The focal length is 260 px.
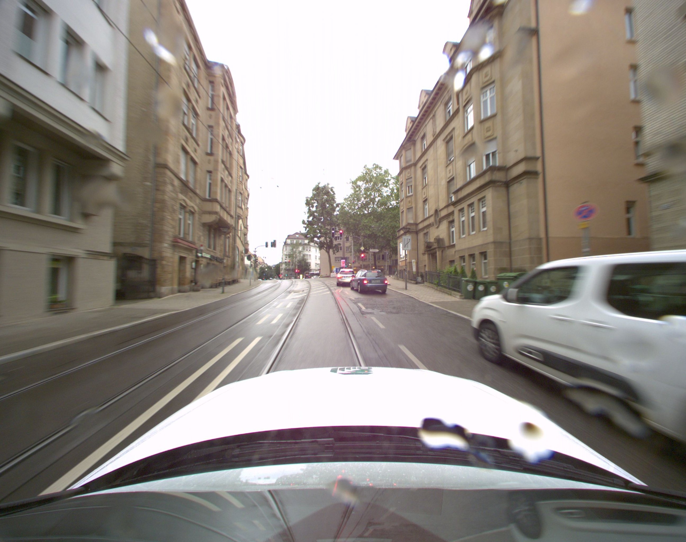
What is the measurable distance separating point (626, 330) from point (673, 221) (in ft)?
29.2

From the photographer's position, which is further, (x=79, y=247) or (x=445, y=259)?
(x=445, y=259)

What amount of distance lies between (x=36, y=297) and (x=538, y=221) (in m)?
19.7

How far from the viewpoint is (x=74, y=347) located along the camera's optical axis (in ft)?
17.1

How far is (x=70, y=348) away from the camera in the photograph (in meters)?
5.17

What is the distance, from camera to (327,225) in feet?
207

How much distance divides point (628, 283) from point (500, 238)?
12.8 metres

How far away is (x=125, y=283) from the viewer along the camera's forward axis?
13113 millimetres

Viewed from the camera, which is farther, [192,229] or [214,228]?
[214,228]

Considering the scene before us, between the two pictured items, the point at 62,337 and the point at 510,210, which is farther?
the point at 510,210

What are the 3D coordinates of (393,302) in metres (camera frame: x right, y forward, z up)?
(2.05, 11.56, -1.46)

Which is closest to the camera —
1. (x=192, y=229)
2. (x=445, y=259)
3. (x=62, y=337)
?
(x=62, y=337)

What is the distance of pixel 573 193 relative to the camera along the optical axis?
517 inches

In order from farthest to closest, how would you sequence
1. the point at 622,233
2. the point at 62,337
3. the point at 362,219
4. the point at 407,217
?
the point at 362,219
the point at 407,217
the point at 622,233
the point at 62,337

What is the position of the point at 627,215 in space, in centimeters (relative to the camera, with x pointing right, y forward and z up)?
(1478, 1354, 283)

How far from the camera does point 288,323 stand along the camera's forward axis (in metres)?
7.01

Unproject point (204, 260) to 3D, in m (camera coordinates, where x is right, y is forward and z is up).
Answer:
(-11.18, 20.05, 0.69)

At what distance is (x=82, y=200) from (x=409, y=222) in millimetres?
25451

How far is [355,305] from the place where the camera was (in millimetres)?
10609

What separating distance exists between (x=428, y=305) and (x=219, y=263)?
800 inches

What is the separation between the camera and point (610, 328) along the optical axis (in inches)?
98.5

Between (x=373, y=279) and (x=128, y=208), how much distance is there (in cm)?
1361

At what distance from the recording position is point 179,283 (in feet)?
53.7
